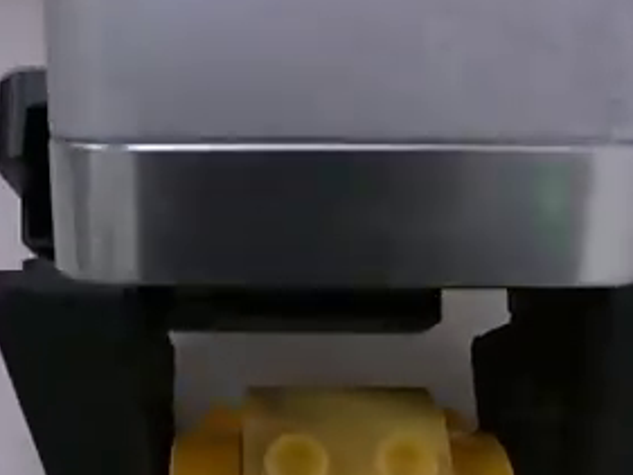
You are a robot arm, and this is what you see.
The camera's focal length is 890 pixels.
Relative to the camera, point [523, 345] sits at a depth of 14 cm.
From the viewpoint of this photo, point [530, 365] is 14 cm away.
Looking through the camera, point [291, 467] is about 12 cm away.
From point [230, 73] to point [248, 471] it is 7 cm.
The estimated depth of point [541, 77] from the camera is 8 cm.
